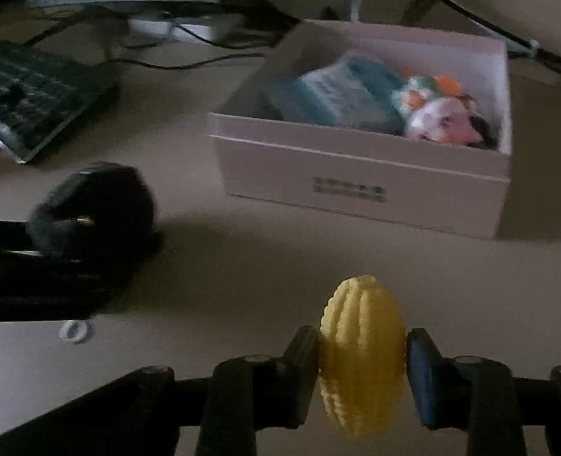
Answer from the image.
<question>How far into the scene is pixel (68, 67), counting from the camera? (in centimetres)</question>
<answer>about 49.1 cm</answer>
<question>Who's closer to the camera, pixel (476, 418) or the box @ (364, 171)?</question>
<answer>pixel (476, 418)</answer>
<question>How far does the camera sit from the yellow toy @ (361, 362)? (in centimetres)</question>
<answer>about 11.9 cm</answer>
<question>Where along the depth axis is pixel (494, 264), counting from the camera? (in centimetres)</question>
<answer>about 27.7 cm</answer>
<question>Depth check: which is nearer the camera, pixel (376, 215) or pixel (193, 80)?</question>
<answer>pixel (376, 215)</answer>
